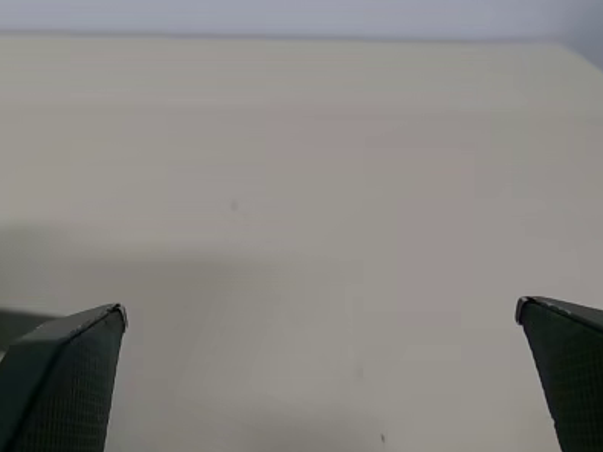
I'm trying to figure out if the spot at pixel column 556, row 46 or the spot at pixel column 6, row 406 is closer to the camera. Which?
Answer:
the spot at pixel column 6, row 406
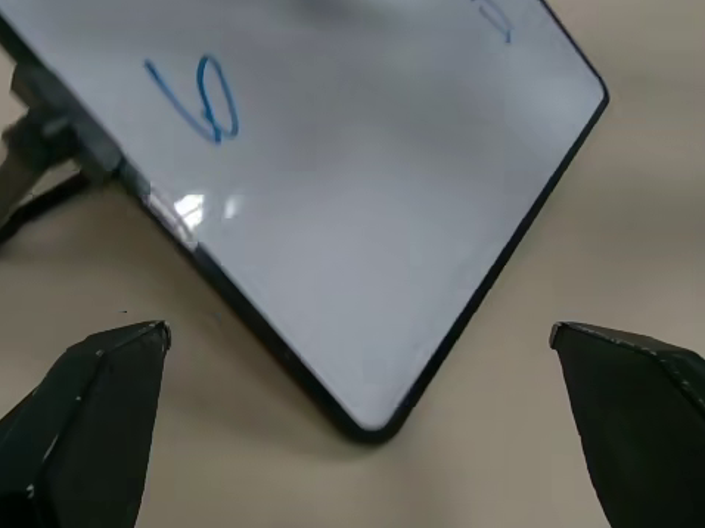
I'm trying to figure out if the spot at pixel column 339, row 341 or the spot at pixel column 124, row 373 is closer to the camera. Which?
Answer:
the spot at pixel column 124, row 373
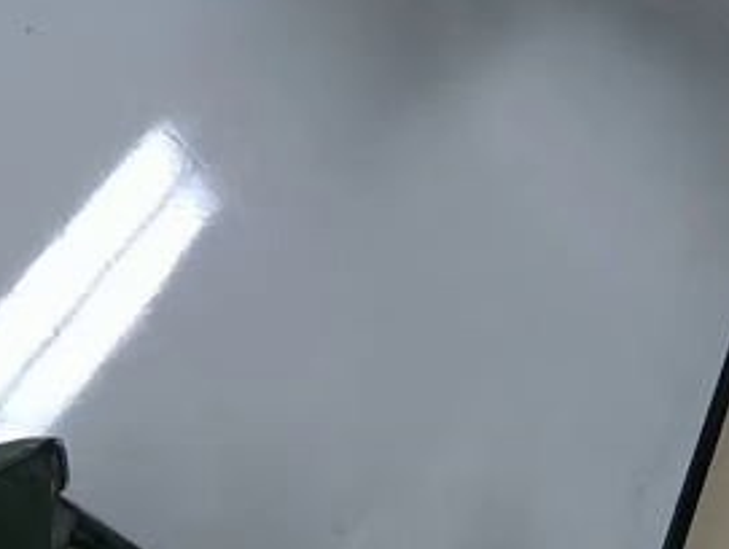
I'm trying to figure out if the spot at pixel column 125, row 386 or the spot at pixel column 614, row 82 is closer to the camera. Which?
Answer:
the spot at pixel column 125, row 386
